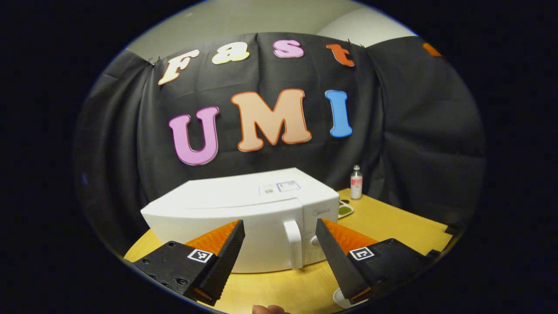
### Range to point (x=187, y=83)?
Around 0.531 m.

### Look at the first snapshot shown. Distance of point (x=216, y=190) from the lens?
Around 0.312 m.

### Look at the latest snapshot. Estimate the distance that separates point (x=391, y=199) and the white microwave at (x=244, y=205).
Around 0.974 m.

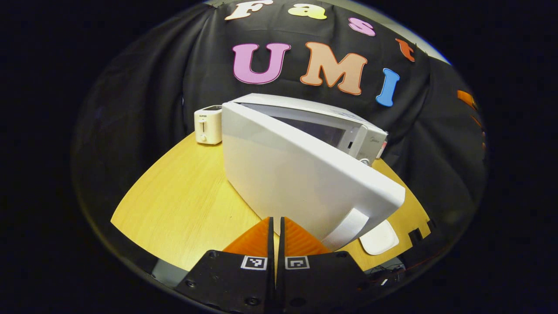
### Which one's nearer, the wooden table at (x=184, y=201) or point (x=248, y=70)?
The wooden table at (x=184, y=201).

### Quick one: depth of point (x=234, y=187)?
Around 0.349 m.

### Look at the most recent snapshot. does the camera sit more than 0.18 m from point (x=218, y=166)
Yep.

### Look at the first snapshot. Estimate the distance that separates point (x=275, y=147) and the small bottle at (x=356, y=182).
Around 0.425 m.

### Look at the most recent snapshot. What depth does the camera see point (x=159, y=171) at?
Around 0.356 m.

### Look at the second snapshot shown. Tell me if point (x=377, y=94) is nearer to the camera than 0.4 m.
Nope.

